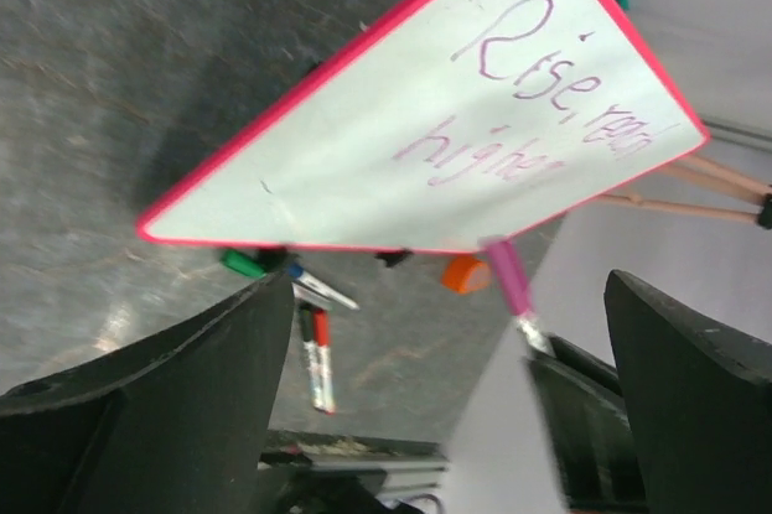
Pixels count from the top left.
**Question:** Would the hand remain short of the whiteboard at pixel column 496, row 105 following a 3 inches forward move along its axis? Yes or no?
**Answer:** yes

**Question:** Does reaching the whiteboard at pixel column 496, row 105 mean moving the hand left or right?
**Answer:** right

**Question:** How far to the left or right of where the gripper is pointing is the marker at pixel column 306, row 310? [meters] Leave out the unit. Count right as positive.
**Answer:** -0.135

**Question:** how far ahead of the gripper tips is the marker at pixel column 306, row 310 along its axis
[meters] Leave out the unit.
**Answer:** 0.170

